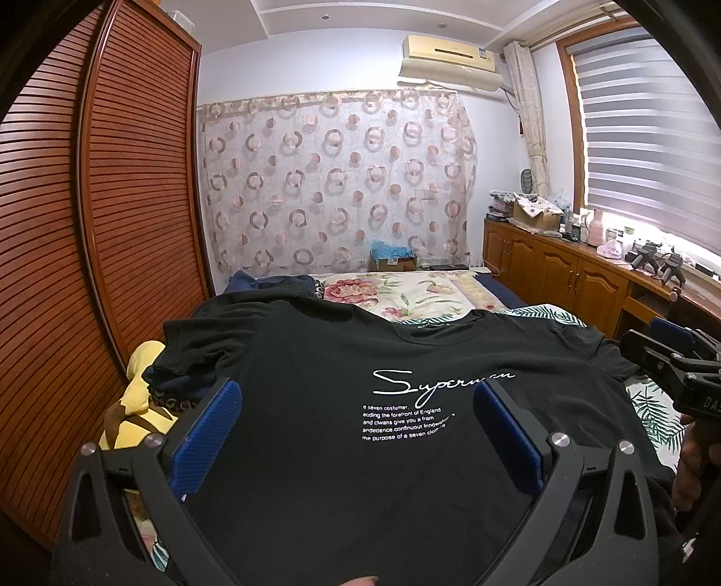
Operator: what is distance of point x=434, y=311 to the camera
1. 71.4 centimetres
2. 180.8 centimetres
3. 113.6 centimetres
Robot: 3. 113.6 centimetres
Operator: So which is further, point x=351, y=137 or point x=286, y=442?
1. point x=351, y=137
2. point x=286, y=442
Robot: 1. point x=351, y=137
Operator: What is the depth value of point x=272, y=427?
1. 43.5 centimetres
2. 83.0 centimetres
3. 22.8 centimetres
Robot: 3. 22.8 centimetres
